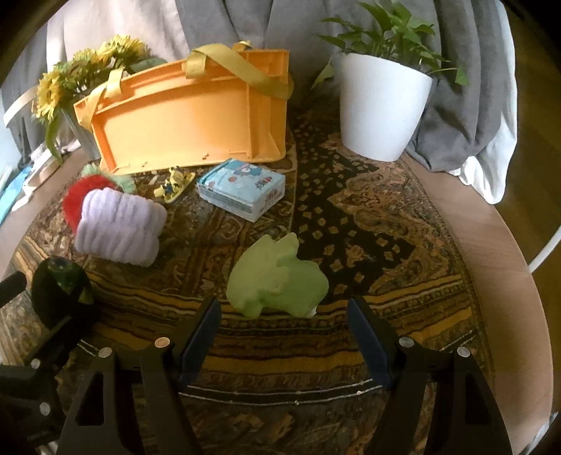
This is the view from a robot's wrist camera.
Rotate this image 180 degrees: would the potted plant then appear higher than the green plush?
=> no
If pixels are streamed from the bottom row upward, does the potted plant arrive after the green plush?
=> yes
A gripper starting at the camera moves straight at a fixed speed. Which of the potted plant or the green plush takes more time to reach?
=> the potted plant
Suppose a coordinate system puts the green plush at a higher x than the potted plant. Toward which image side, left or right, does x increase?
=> left
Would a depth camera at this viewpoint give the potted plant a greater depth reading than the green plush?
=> yes
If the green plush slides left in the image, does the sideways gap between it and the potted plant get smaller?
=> no
